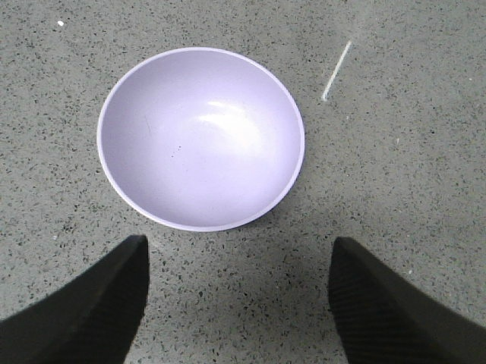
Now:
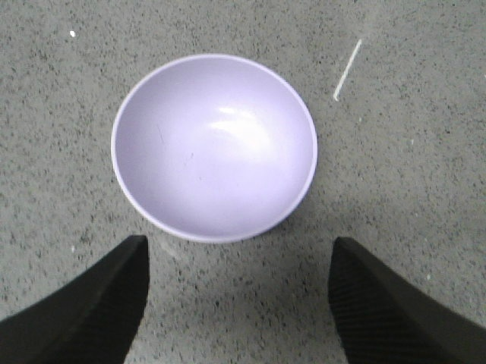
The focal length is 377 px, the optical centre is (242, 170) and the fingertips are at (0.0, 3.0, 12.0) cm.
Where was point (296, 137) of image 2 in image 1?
[284, 132]
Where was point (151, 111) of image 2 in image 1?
[139, 103]
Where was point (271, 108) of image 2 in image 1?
[260, 102]
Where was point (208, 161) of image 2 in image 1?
[195, 154]
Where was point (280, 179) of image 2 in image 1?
[267, 173]
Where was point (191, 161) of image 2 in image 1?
[179, 154]
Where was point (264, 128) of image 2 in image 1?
[253, 123]
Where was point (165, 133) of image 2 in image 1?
[152, 124]
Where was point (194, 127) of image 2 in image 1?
[183, 120]
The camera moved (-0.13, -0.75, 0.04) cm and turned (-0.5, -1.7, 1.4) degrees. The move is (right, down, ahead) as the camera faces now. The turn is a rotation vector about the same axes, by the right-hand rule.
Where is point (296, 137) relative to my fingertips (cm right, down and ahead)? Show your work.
In image 1: (284, 132)
Lens distortion: small, but the parallax is too slight for a reliable depth
Depth by eye ~ 26.7 cm
Right of the camera = (x - centre x) * depth / focal length = (296 - 242) * 26.7 / 377 = 3.8 cm
Down from the camera = (y - centre y) * depth / focal length = (137 - 170) * 26.7 / 377 = -2.3 cm
Offset = (right, down, depth) - fingertips = (3.8, -2.3, 26.7) - (0.0, 3.0, 12.0) = (3.8, -5.3, 14.7) cm
If I closed now, would that point be between the fingertips? no
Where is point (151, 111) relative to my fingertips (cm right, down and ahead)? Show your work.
In image 1: (139, 103)
Lens distortion: small
Without the rotation = (139, 103) rotated by (0.5, 1.7, -1.4) degrees = (149, 103)
Disparity in y = 103 - 111 = -8 px, too small to triangulate
Depth by eye ~ 27.1 cm
Right of the camera = (x - centre x) * depth / focal length = (151 - 242) * 27.1 / 377 = -6.5 cm
Down from the camera = (y - centre y) * depth / focal length = (111 - 170) * 27.1 / 377 = -4.2 cm
Offset = (right, down, depth) - fingertips = (-6.5, -4.2, 27.1) - (0.0, 3.0, 12.0) = (-6.5, -7.2, 15.1) cm
If I closed now, would that point be between the fingertips? no
